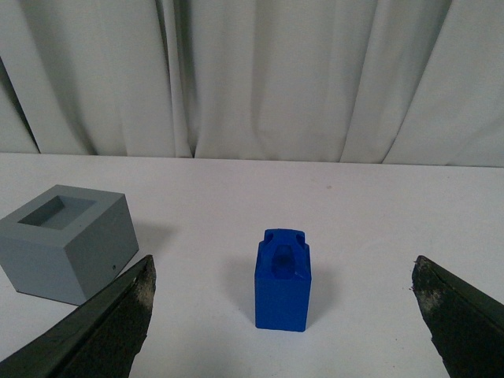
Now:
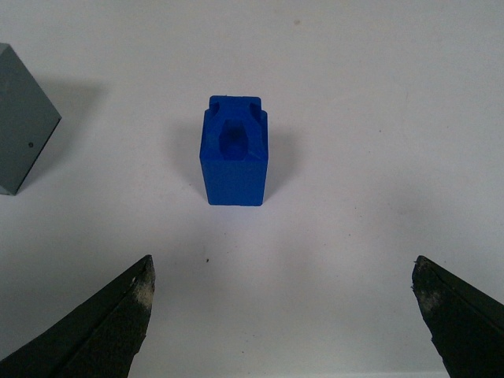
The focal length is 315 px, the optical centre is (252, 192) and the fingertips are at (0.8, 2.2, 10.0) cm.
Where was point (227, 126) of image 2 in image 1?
[278, 251]
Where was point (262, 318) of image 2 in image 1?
out of view
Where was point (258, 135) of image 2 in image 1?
[304, 257]
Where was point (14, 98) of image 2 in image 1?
[116, 230]
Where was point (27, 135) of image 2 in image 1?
[114, 259]
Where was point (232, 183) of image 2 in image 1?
[279, 304]
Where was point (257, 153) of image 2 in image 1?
[302, 274]
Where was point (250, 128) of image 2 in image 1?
[297, 252]
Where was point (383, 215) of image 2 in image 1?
[426, 348]
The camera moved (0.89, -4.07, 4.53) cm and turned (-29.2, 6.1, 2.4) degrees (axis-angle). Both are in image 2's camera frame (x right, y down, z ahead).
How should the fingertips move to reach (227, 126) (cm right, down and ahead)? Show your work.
Match in image 1: (278, 251)
Lens distortion: small
With the camera's turn undone = (278, 251) rotated by (29.2, -6.1, -2.4) degrees = (243, 86)
Shift in y = 86 - 126 = -40 px
Pixels from centre = 86 - 192 = -106 px
Depth = (focal length × move down - pixels from centre × move ahead) / shift = (315 × (-4.07) - (-106) × 4.53) / (-40) = (-1282.05 - (-480.18)) / (-40) = -801.87 / (-40) = 20.0 cm
Right of the camera = (x - centre x) × depth / focal length = (227 - 252) × 20.0 / 315 = -1.6 cm
Down from the camera = (y - centre y) × depth / focal length = (126 - 192) × 20.0 / 315 = -4.2 cm
Offset = (right, down, depth) - fingertips = (-1.6, -4.2, 20.0) - (0.8, 2.2, 10.0) = (-2.4, -6.4, 10.0) cm
Would closing now pinch that exact spot? no
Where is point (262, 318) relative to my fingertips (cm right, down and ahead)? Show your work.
Match in image 1: out of view, so can't triangulate
Depth ≈ 21.9 cm
Right of the camera = (x - centre x) × depth / focal length = (262 - 252) × 21.9 / 315 = 0.7 cm
Down from the camera = (y - centre y) × depth / focal length = (318 - 192) × 21.9 / 315 = 8.8 cm
Offset = (right, down, depth) - fingertips = (0.7, 8.8, 21.9) - (0.8, 2.2, 10.0) = (-0.1, 6.6, 11.9) cm
Would closing now pinch that exact spot? no
